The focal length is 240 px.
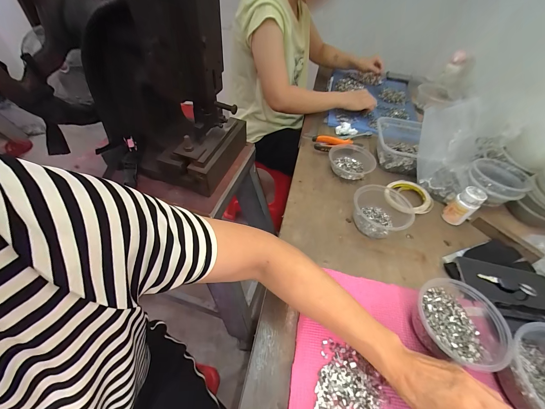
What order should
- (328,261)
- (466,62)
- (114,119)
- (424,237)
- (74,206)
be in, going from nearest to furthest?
(74,206)
(328,261)
(424,237)
(114,119)
(466,62)

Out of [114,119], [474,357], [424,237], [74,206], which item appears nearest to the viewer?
[74,206]

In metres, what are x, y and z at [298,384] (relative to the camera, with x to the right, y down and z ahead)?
(0.034, 0.237, 0.317)

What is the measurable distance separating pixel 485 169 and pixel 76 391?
0.795m

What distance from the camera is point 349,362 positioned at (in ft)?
1.093

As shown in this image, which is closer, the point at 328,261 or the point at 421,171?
the point at 328,261

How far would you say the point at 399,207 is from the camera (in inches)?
21.50

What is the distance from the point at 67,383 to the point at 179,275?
0.344 feet

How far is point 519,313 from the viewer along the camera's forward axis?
1.264ft

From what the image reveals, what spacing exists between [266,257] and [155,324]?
34.0 cm

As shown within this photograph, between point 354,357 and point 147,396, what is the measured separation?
15.25 inches

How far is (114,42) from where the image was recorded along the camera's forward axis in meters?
0.521

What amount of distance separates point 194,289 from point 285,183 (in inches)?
23.21

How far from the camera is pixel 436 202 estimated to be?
564 mm

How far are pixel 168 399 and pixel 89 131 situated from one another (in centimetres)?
60.5

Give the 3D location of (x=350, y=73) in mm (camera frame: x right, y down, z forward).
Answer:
(321, -540, 985)

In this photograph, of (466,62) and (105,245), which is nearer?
(105,245)

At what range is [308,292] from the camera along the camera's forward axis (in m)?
0.298

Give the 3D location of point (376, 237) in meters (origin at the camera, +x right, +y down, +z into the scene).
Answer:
(0.211, 0.068, 0.485)

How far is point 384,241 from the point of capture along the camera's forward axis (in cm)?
48.5

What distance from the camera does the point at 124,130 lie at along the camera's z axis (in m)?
0.574

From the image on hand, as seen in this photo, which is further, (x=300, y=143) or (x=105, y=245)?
(x=300, y=143)

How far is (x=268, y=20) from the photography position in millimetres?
629
